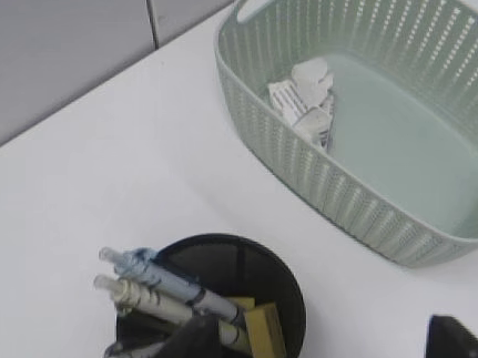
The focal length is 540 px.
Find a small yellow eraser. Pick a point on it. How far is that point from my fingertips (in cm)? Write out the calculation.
Where the fingertips would meet: pixel (319, 352), depth ≈ 12.0 cm
Small yellow eraser: pixel (261, 319), depth ≈ 28.5 cm
Ahead = object depth − fingertip depth = 28.5 − 12.0 = 16.5 cm
Right of the fingertips ≈ -2.7 cm
Down from the fingertips ≈ 2.6 cm
Straight-line distance = √(ahead² + right² + down²) = √(16.5² + (-2.7)² + 2.6²) = 16.9 cm
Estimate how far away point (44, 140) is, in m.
0.370
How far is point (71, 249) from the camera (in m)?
0.344
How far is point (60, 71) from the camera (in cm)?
35.9
